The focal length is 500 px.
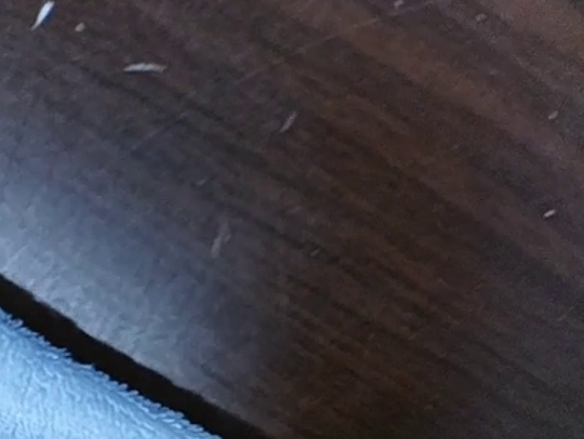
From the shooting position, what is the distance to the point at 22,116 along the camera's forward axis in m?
0.08

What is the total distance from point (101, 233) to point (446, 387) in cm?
6.8

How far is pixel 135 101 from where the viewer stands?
0.262 feet

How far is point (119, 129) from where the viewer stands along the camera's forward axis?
0.265ft

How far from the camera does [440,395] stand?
8.5cm

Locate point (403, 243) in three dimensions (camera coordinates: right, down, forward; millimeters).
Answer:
(18, 4, 81)

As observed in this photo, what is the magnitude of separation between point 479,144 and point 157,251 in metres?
0.06

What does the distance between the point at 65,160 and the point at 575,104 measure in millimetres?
88

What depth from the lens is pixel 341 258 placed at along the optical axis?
82 millimetres

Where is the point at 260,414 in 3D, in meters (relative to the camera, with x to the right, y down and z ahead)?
(-0.006, 0.036, 0.088)

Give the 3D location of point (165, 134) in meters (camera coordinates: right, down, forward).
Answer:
(-0.021, -0.014, 0.080)

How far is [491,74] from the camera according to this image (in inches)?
2.95

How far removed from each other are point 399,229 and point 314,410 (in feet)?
0.12

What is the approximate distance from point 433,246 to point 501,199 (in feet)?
0.05

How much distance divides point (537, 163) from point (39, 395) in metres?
0.10

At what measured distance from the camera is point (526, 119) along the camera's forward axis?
0.08 meters

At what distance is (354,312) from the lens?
8.3 cm

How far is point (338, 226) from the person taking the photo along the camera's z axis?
8.1cm
